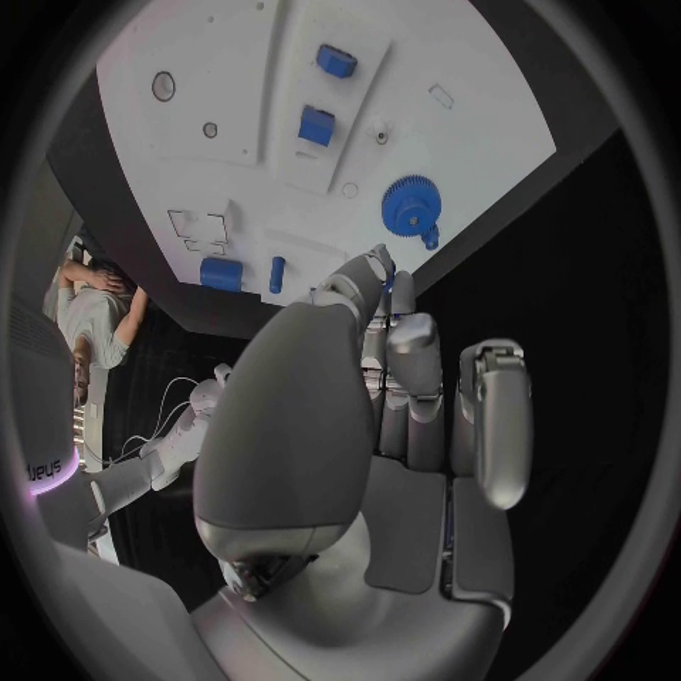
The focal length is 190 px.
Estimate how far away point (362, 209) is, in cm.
17.8
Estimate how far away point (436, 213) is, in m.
0.159
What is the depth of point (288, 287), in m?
0.280
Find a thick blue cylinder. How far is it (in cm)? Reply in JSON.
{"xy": [226, 275], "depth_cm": 23.1}
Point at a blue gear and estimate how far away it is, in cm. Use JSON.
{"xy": [412, 206], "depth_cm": 14.9}
